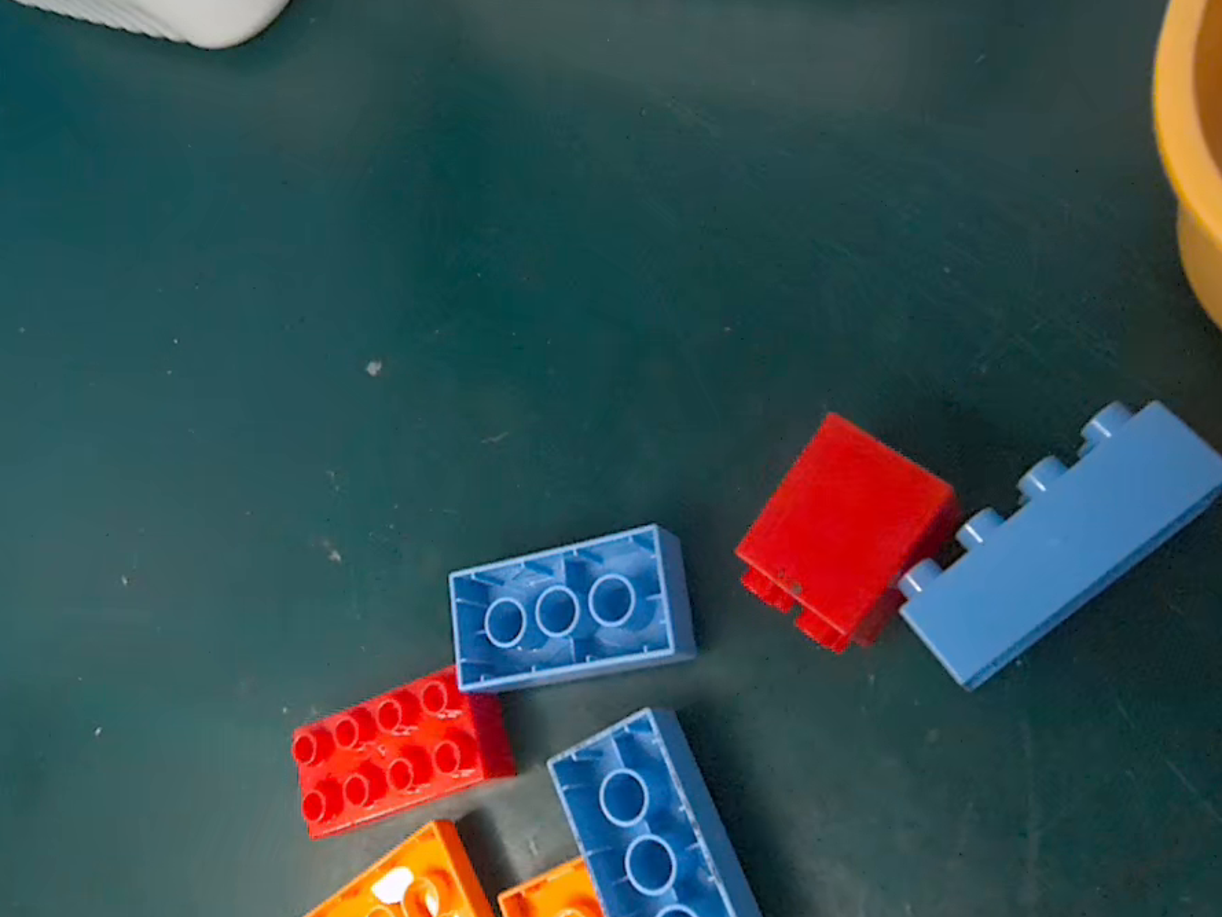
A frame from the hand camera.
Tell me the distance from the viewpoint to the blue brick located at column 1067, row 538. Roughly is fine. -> 8 inches
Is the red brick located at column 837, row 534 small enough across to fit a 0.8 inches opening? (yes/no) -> no
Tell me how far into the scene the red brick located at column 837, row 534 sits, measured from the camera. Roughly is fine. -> 9 inches
